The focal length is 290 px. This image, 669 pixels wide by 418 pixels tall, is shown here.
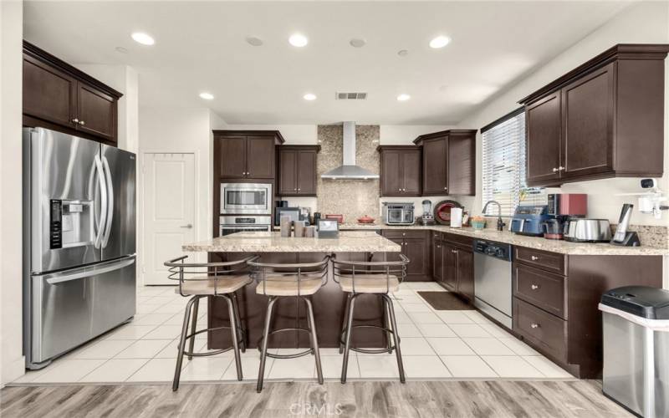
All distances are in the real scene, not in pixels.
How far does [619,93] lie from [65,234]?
434 centimetres

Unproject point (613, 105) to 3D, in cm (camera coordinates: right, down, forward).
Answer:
(203, -75, 209)

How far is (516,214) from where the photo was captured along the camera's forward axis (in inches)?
123

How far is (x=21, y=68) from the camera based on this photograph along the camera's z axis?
2.08m

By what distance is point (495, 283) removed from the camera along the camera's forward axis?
3002mm

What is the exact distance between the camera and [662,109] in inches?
81.2

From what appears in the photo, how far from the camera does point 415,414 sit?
1709 millimetres

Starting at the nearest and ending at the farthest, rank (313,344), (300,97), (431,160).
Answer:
(313,344)
(300,97)
(431,160)

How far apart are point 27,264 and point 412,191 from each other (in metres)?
4.87

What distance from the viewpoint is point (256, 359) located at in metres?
2.32

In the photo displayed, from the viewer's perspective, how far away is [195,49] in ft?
9.37

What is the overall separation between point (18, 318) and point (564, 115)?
181 inches

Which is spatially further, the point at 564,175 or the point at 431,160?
the point at 431,160

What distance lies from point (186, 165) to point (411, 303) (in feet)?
13.0

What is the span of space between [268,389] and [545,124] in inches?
130

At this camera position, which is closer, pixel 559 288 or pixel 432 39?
pixel 559 288

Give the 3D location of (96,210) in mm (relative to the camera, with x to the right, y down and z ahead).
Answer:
(-2106, 11, 2549)

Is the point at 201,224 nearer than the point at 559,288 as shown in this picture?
No

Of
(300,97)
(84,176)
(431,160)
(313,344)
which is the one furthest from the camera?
(431,160)

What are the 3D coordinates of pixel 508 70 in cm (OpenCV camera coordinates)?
(199, -158, 328)

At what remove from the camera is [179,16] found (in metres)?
2.37

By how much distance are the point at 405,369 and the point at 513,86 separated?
3.65 metres

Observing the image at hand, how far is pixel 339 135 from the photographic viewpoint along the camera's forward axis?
549cm
